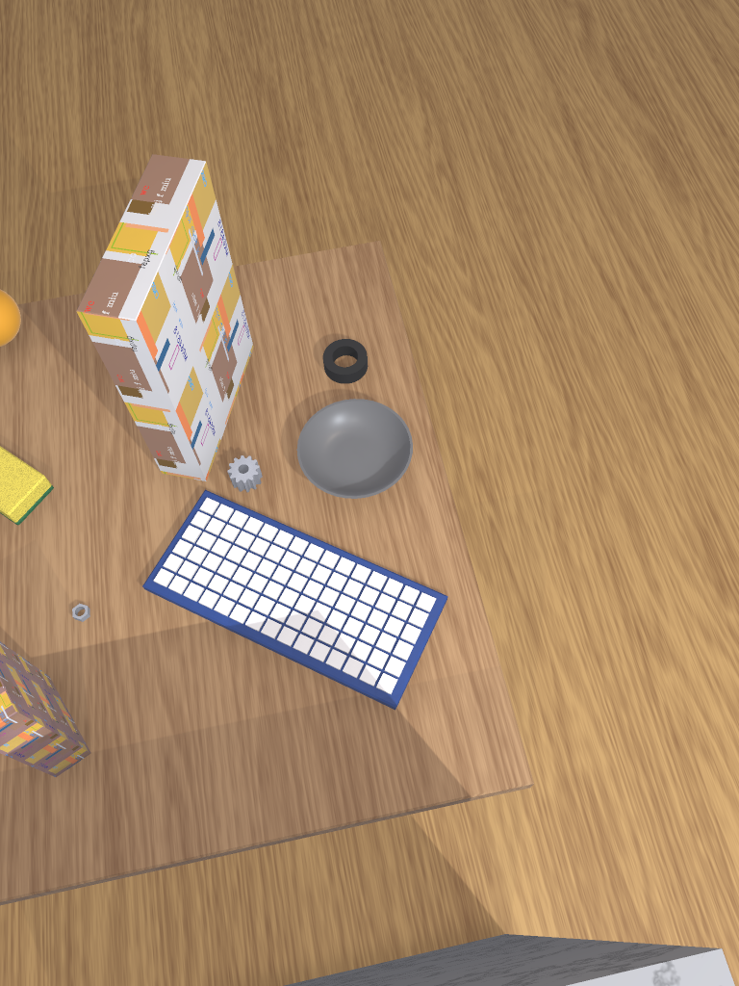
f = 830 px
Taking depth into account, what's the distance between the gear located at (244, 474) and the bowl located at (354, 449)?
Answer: 131 millimeters
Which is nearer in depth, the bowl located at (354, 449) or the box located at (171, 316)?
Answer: the box
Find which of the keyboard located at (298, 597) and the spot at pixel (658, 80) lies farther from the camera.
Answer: the spot at pixel (658, 80)
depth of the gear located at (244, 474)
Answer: 937 millimeters
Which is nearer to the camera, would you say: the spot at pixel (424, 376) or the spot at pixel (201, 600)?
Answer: the spot at pixel (201, 600)
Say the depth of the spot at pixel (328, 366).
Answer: 1008 millimeters
